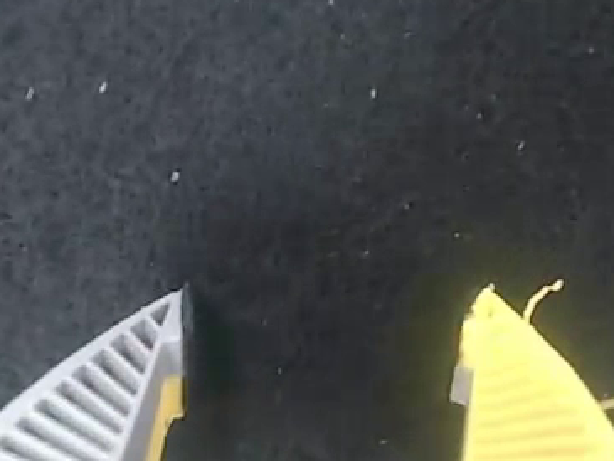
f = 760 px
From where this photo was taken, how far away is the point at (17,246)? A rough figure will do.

Around 12 cm.

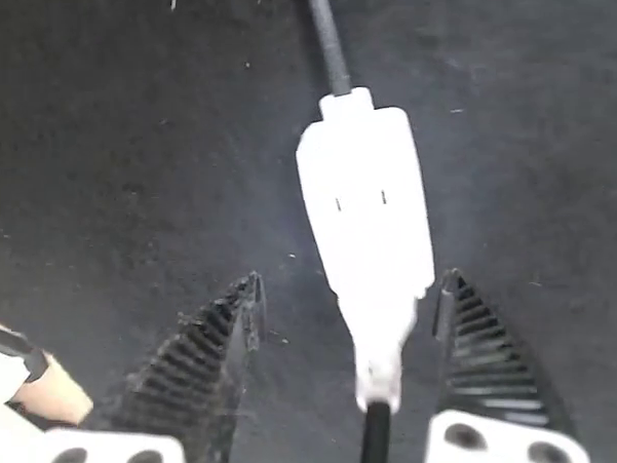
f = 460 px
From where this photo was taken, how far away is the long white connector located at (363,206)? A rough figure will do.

Around 12 cm.

